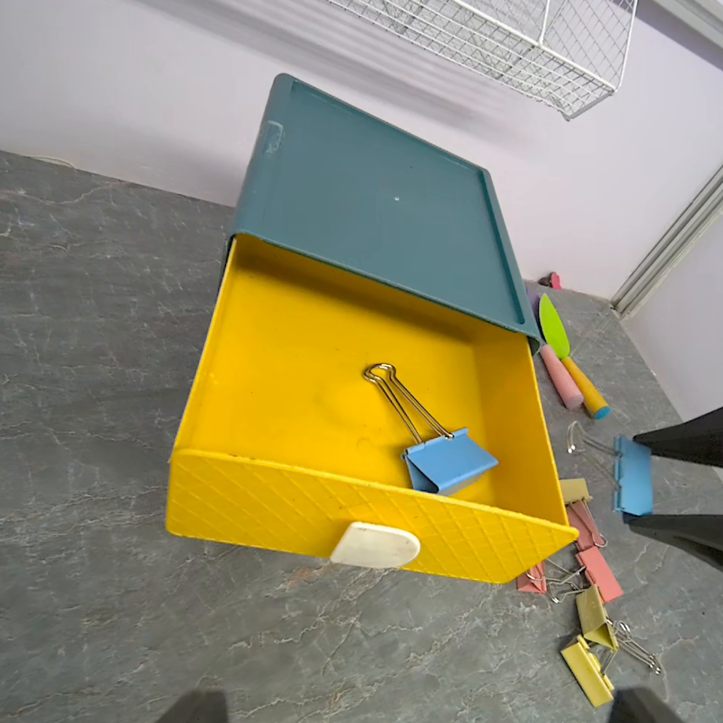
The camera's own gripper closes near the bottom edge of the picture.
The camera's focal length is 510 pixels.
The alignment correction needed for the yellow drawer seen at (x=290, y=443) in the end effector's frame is 2.4 in to the left and 1.4 in down.
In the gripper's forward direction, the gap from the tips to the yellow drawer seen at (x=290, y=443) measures 6.7 in.
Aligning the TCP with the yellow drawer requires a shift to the left.
